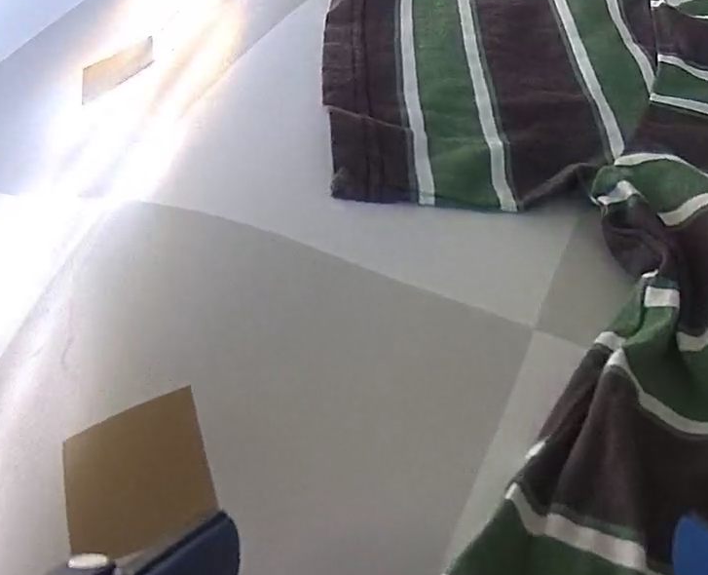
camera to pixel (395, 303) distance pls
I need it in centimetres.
22.8 centimetres

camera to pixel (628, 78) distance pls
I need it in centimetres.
30.3 centimetres

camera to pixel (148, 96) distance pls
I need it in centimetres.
33.9 centimetres

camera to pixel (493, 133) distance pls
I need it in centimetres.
28.0 centimetres

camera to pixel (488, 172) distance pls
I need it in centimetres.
26.3 centimetres

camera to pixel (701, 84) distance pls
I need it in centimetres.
30.1 centimetres

